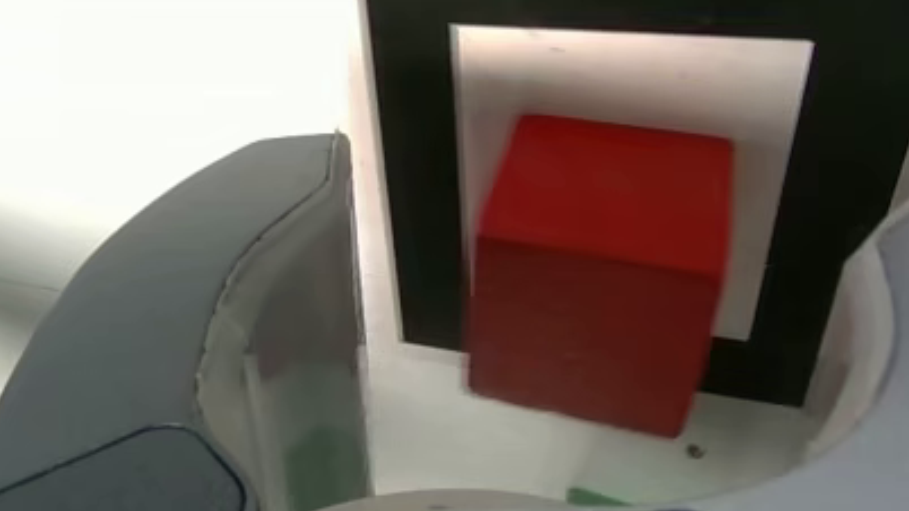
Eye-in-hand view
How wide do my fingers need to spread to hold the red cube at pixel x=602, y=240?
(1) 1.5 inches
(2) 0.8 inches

(1) 1.5 inches

